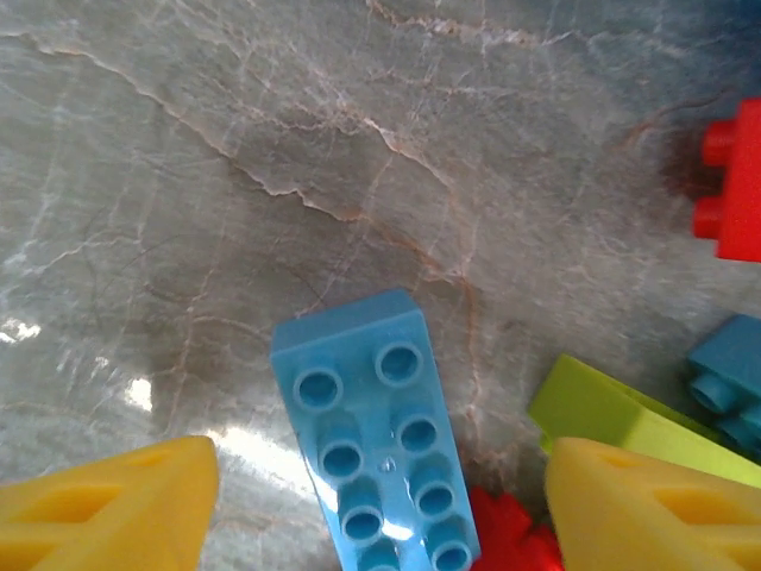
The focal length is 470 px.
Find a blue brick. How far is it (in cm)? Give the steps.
Location: (352, 363)
Opposite edges: (307, 464), (448, 424)
Apparent span = √((448 − 307)² + (464 − 424)²) = 147 px
Physical span ≈ 3.1 cm
Depth = focal length × physical span / apparent span = 470 × 3.1 / 147 = 9.9 cm
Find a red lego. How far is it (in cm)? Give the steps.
Location: (728, 219)
Opposite edges: (727, 121), (727, 257)
Apparent span = 257 − 121 = 136 px
Physical span ≈ 2.8 cm
Depth = focal length × physical span / apparent span = 470 × 2.8 / 136 = 9.7 cm
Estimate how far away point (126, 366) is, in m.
0.105
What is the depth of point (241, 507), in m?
0.117
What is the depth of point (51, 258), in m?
0.097
